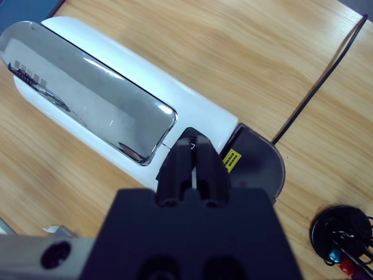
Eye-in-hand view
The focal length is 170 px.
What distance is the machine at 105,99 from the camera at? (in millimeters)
Its depth is about 131 millimeters.

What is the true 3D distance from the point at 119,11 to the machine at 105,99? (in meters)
About 0.349 meters, straight-line.

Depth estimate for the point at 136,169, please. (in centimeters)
Roughly 13.7 centimeters from the viewpoint.

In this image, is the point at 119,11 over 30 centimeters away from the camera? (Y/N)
Y.

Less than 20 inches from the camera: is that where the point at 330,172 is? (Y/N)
Y.

